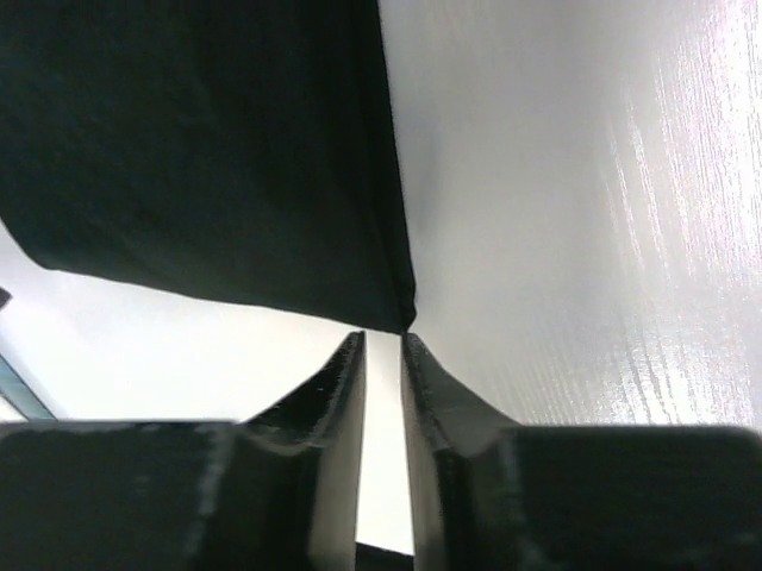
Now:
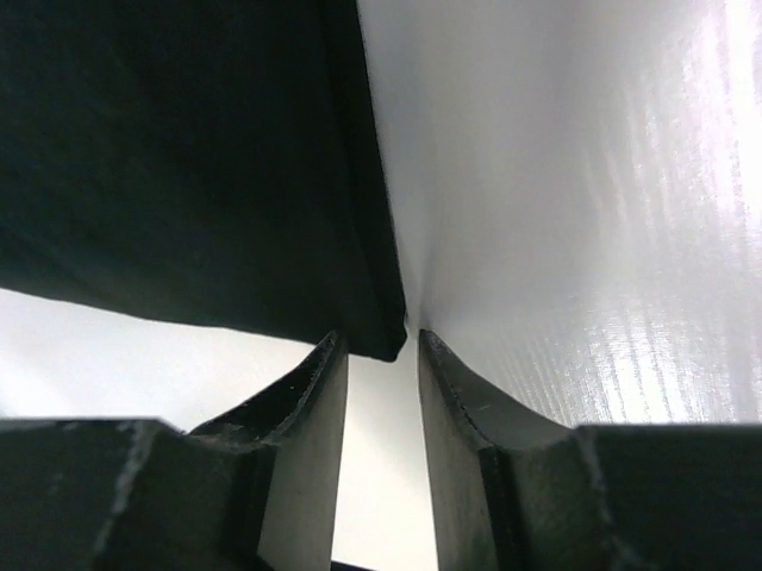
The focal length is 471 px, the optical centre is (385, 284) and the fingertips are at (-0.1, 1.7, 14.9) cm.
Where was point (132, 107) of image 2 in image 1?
[203, 116]
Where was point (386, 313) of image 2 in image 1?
[399, 293]
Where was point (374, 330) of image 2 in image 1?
[388, 309]
